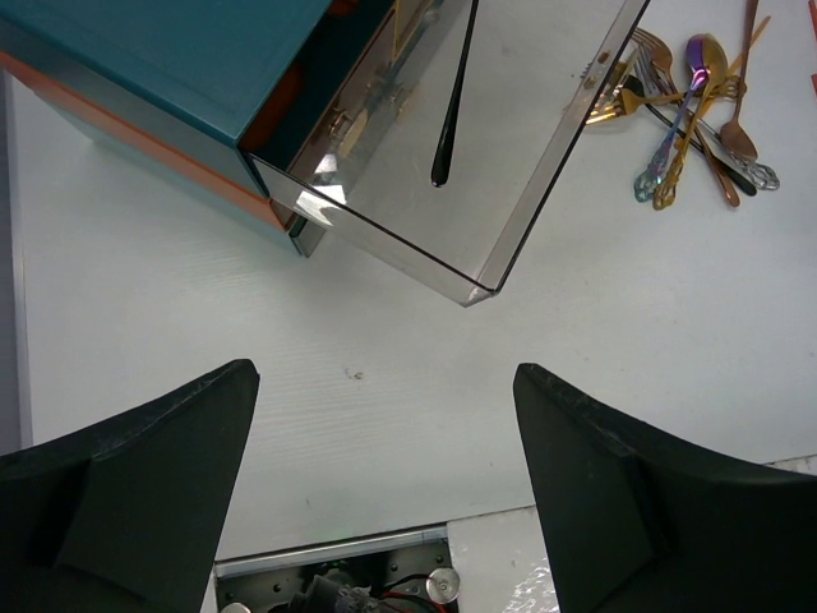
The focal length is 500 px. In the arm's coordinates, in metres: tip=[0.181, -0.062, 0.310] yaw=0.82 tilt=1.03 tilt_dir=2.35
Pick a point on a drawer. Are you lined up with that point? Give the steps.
Drawer: at (455, 236)
Going straight down, the gripper lands at: (372, 380)
Offset right in the picture ≈ 0.075 m
Offset up in the picture ≈ 0.136 m
Picture right, in the arm's axes = (cos(yaw), sin(yaw)) = (cos(0.82), sin(0.82)) = (0.682, 0.731)
Picture up, in the arm's axes = (-sin(yaw), cos(yaw)) = (-0.731, 0.682)
Move = offset right × picture right + offset up × picture up = 0.075 × (0.682, 0.731) + 0.136 × (-0.731, 0.682) = (-0.048, 0.148) m
Target = tip + move = (0.181, -0.062) + (-0.048, 0.148) = (0.133, 0.086) m
Distance to move = √((-0.048)² + 0.148²) = 0.156 m
Lined up (within 0.02 m)? 0.156 ≥ 0.02, so no
